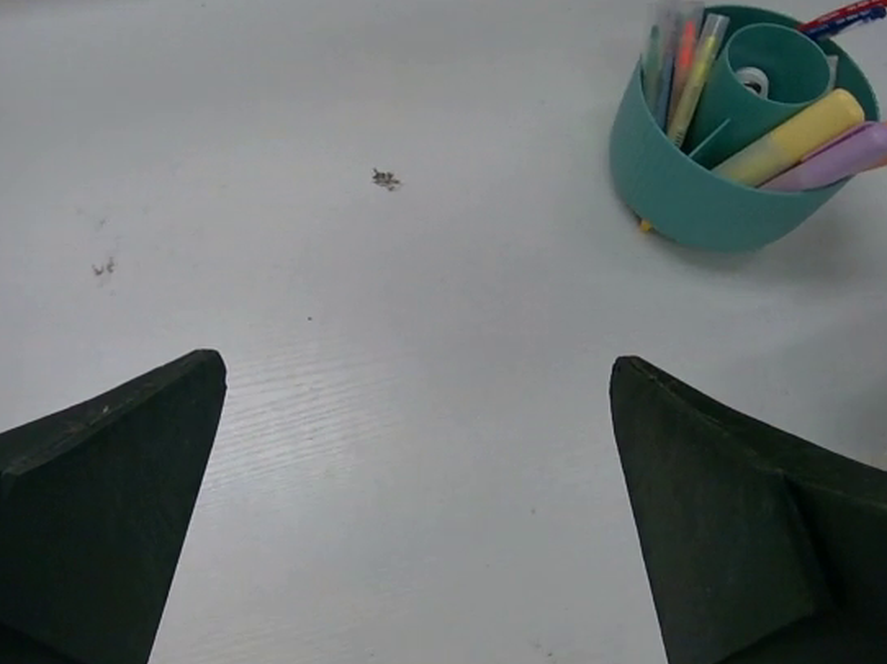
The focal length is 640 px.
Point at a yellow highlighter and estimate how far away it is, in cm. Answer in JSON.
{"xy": [791, 141], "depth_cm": 35.5}
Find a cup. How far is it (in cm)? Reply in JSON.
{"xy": [707, 192], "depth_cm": 37.1}
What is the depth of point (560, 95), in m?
0.499
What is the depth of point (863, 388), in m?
0.407
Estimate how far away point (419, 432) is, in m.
0.384
